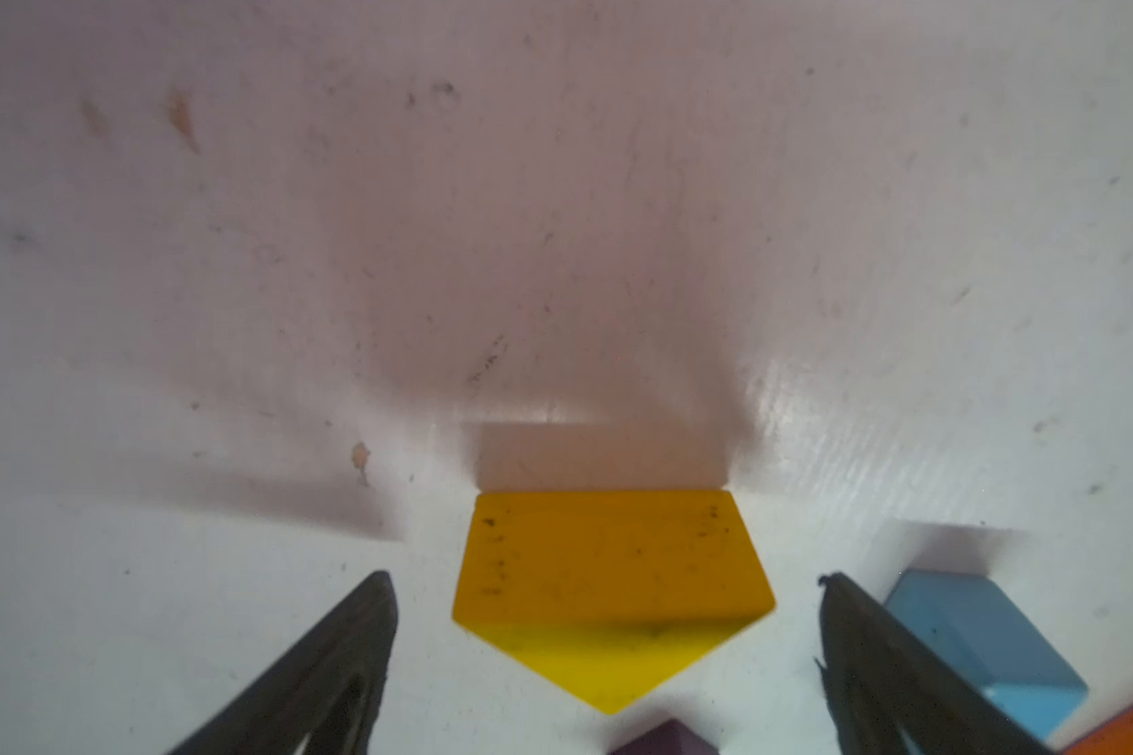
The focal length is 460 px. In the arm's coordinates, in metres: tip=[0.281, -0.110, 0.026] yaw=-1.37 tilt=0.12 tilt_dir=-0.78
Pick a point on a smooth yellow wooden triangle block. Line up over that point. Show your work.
Smooth yellow wooden triangle block: at (603, 560)
Going straight down, the gripper lands at: (601, 597)
Gap right in the image: about 0.000 m
Gap up in the image: about 0.011 m
Image right, in the arm's axes = (cos(yaw), sin(yaw)) = (cos(-1.37), sin(-1.37)) = (0.199, -0.980)
Image up, in the arm's axes = (-sin(yaw), cos(yaw)) = (0.980, 0.199)
Move = gap right * image right + gap up * image up = 0.000 * (0.199, -0.980) + 0.011 * (0.980, 0.199) = (0.011, 0.002) m
Goal = tip + move = (0.281, -0.110) + (0.011, 0.002) = (0.292, -0.108) m
Length of the move = sqrt(0.011^2 + 0.002^2) = 0.011 m
Lined up before moving (within 0.02 m)? 0.011 < 0.02, so yes
